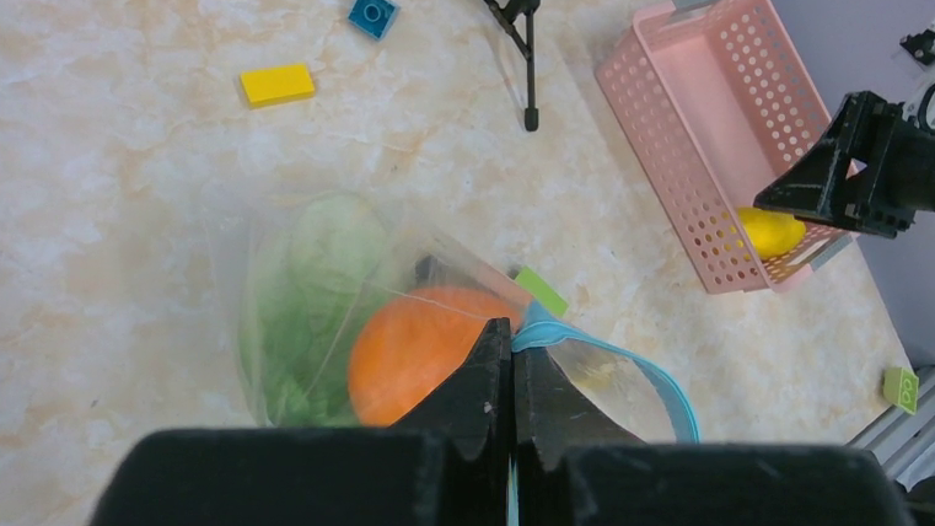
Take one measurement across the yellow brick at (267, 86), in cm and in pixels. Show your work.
Physical size: about 4.9 cm
Opposite edges: (244, 91), (310, 78)
Size in pixels = sqrt((310 - 244)^2 + (91 - 78)^2) = 67 px
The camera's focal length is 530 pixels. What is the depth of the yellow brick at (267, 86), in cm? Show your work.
Distance from the camera = focal length * physical size / size in pixels = 530 * 4.9 / 67 = 38.8 cm
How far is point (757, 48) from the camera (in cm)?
59.5
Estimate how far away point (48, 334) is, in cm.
33.1
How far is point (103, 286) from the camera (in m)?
0.348
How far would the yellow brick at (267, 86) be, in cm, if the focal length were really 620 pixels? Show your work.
Distance from the camera = focal length * physical size / size in pixels = 620 * 4.9 / 67 = 45.3 cm
